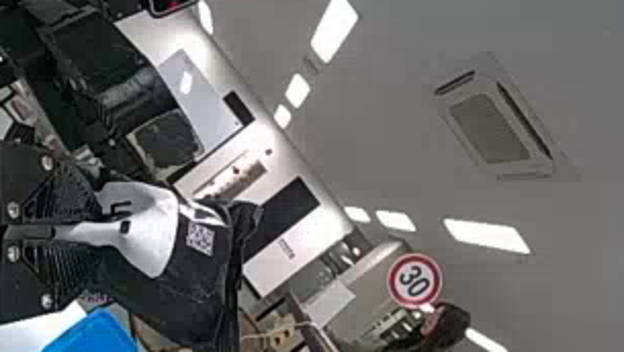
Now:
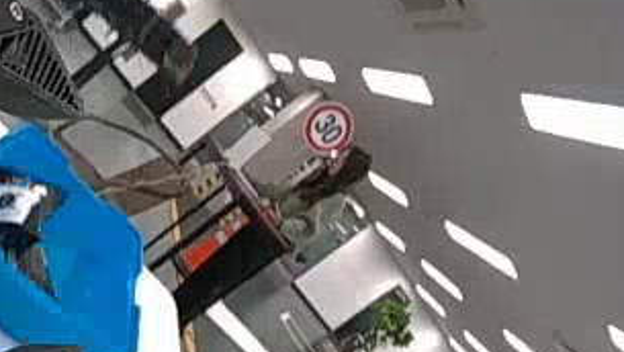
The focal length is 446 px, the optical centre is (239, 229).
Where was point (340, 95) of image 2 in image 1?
[423, 245]
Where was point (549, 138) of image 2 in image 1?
out of view
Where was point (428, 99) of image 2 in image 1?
[523, 248]
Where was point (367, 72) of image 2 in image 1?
[450, 223]
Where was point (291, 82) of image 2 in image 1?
[369, 232]
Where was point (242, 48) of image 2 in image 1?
[318, 201]
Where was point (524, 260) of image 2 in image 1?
out of view
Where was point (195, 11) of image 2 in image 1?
[274, 170]
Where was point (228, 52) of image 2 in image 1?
[305, 205]
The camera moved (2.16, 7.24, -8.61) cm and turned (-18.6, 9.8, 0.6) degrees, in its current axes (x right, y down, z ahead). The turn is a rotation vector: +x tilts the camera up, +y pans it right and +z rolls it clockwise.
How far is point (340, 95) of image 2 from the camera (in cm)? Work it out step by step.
In image 1: (423, 245)
Lens distortion: small
Corrected for the turn = (423, 245) rotated by (18.6, -9.8, -0.6) degrees = (343, 98)
Disparity in x = 343 - 340 = 3 px, too small to triangulate
Estimated depth ≈ 607.6 cm
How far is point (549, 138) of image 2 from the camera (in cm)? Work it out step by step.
In image 1: out of view, so can't triangulate
Estimated depth ≈ 296.8 cm
